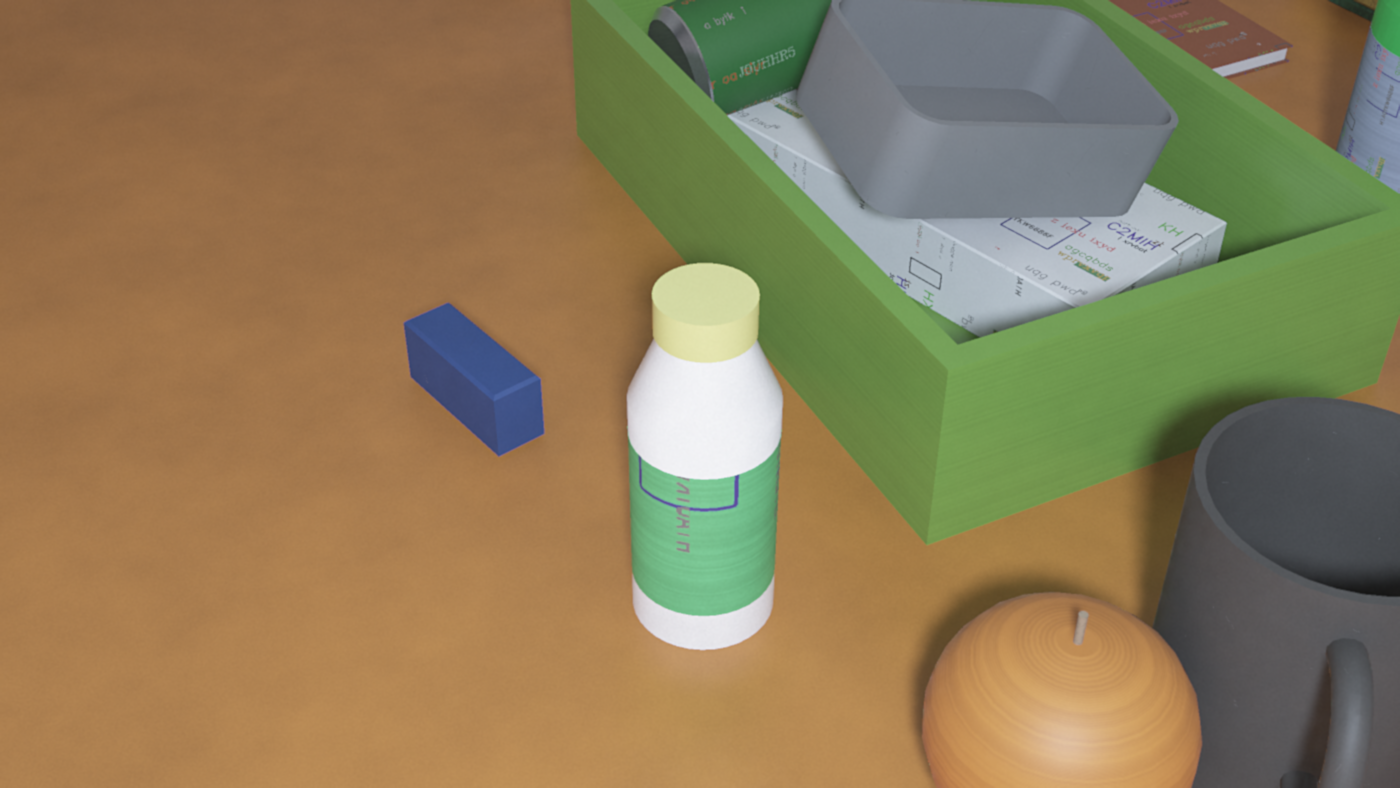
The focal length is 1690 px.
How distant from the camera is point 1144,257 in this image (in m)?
0.630

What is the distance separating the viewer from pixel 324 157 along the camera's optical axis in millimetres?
759

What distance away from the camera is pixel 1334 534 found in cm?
50.5

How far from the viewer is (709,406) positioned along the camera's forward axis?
47.4 cm

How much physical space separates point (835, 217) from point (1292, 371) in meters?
0.188

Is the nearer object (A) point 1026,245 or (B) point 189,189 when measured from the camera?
(A) point 1026,245

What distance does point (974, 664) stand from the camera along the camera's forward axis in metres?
0.446

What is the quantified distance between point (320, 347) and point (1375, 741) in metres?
0.398

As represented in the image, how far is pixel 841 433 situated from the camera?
604 mm

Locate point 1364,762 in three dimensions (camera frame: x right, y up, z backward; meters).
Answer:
(0.161, -0.089, -0.410)

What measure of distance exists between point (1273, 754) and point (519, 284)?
0.351 m

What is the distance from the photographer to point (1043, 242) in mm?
637

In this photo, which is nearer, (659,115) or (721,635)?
(721,635)

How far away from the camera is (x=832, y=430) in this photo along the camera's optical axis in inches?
24.02

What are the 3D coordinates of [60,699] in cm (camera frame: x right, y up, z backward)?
(-19.5, -9.3, -51.3)

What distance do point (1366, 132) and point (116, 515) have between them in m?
0.499

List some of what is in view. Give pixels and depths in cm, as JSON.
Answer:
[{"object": "bottle", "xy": [704, 462], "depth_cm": 48.1}]

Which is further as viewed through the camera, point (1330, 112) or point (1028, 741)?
point (1330, 112)
